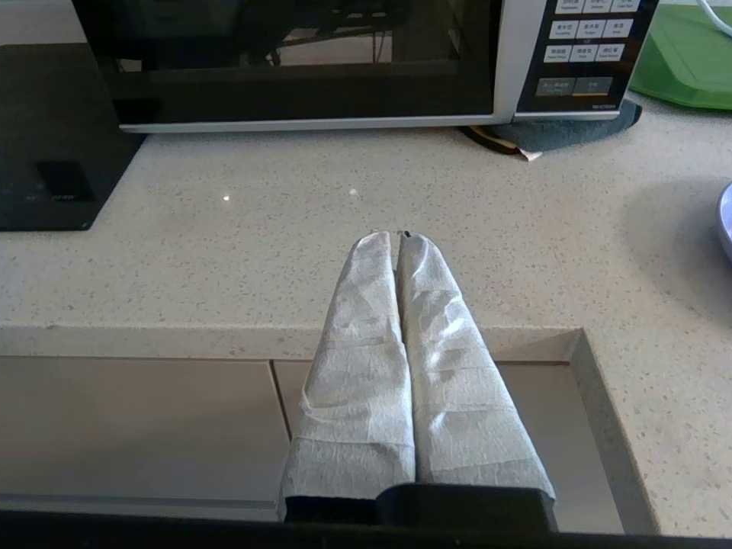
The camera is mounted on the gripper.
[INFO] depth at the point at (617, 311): 14.1 in.
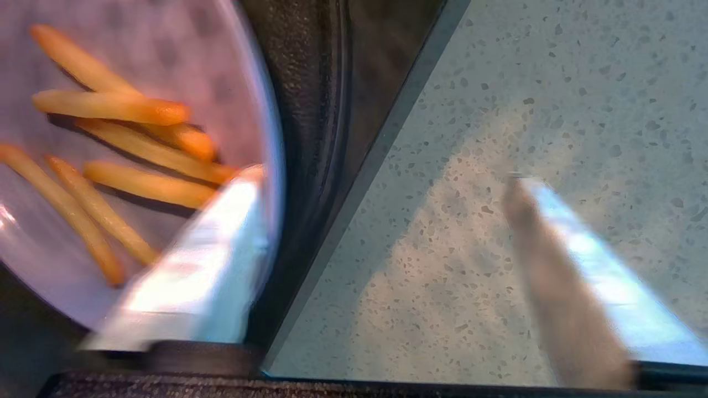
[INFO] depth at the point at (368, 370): 9.0 in.
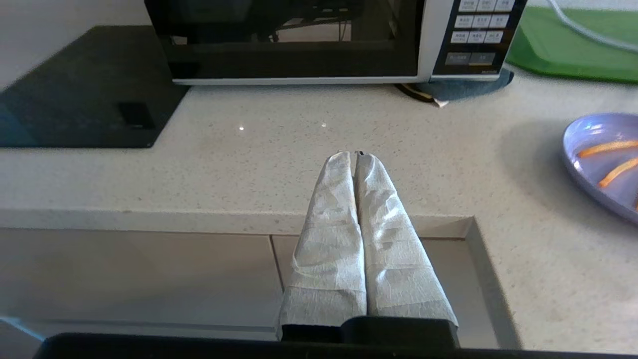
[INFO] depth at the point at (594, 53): 21.5 in.
